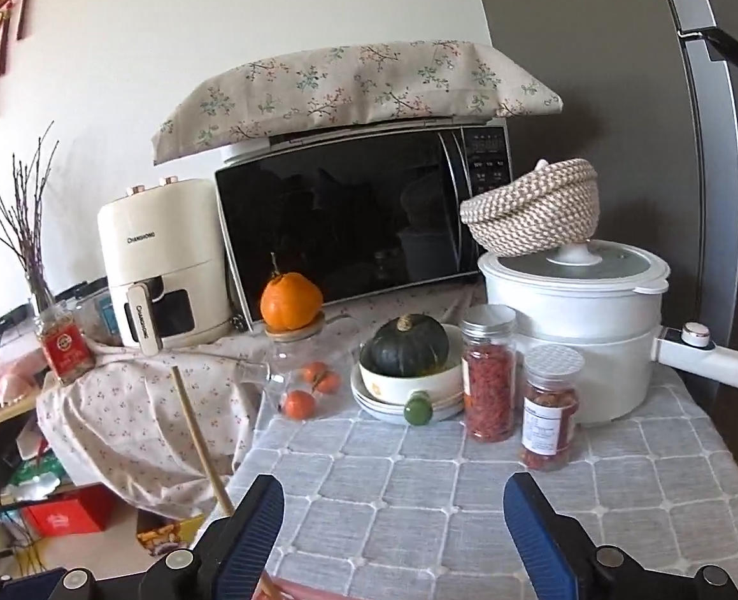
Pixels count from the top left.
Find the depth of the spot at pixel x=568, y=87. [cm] 59.4 centimetres
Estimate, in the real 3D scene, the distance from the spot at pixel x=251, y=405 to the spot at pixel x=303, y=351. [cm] 16.5 centimetres
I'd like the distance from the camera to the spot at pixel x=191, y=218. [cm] 60.0 centimetres
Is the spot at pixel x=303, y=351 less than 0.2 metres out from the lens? no
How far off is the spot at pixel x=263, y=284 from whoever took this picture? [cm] 56.8 centimetres
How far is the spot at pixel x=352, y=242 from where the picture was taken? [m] 0.581 metres
